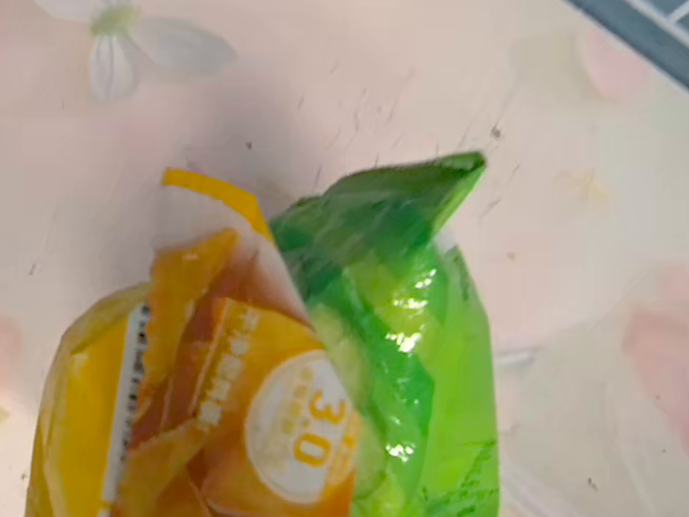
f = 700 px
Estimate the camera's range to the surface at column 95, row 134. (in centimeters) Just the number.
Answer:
33.1
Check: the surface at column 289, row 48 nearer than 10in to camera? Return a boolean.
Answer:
false
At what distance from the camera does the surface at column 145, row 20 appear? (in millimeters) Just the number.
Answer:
365
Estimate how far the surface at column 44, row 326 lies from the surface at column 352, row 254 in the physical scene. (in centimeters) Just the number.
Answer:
15.4
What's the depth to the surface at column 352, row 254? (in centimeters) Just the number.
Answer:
22.0
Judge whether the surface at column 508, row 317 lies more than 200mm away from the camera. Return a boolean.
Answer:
true
